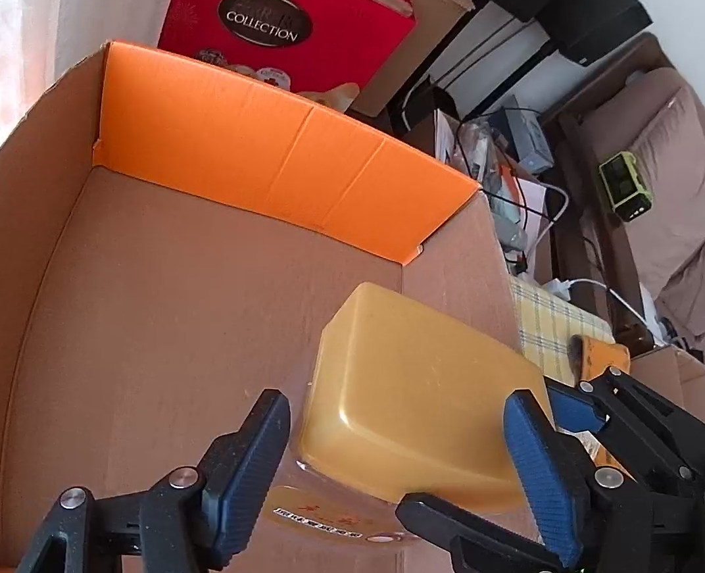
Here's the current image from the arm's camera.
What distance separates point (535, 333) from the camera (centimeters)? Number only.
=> 36.5
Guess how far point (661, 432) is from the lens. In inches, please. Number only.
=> 5.2
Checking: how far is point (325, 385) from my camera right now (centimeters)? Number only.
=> 10.8
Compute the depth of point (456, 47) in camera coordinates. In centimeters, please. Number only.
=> 83.9
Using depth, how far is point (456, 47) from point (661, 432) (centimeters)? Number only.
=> 96.4
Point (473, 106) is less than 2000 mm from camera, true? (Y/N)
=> Y
